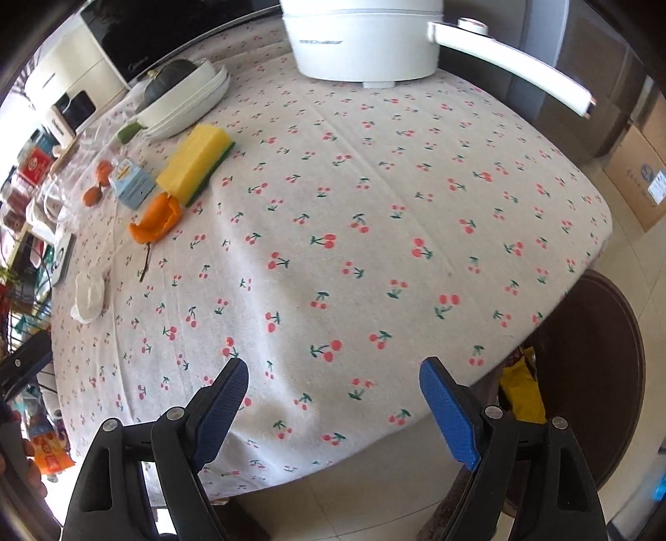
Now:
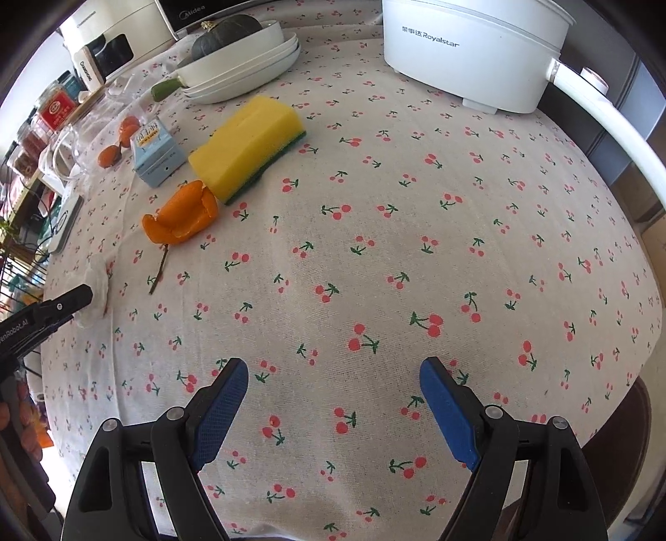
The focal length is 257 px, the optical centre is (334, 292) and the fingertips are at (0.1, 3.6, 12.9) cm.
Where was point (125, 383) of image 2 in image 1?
[126, 355]
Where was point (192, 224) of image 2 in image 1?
[164, 223]
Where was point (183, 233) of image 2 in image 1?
[159, 231]
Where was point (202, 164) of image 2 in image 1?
[166, 181]
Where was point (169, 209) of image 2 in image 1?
[147, 215]
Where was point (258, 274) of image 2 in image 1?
[213, 244]
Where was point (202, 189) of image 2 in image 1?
[168, 197]
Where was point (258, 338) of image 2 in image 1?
[216, 285]
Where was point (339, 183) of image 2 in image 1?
[260, 171]
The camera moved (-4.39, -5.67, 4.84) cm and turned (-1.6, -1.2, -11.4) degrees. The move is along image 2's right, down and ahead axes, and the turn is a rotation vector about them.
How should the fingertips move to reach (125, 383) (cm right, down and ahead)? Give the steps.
In image 1: (126, 355)
Lens distortion: too large to triangulate
Depth by eye ~ 14.1 cm
Right of the camera ~ -16.3 cm
Down from the camera ~ 7.1 cm
Offset = (right, down, depth) - fingertips = (-16.3, 7.1, 14.1) - (0.1, 3.6, 12.9) = (-16.4, 3.5, 1.2) cm
If I closed now, would that point be between the fingertips? no
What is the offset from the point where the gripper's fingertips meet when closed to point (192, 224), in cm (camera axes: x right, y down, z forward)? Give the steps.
In image 1: (164, 223)
Lens distortion: too large to triangulate
Depth by eye ~ 16.1 cm
Right of the camera ~ -10.4 cm
Down from the camera ~ -5.0 cm
Offset = (right, down, depth) - fingertips = (-10.4, -5.0, 16.1) - (0.1, 3.6, 12.9) = (-10.5, -8.6, 3.2) cm
If I closed now, would that point be between the fingertips? no
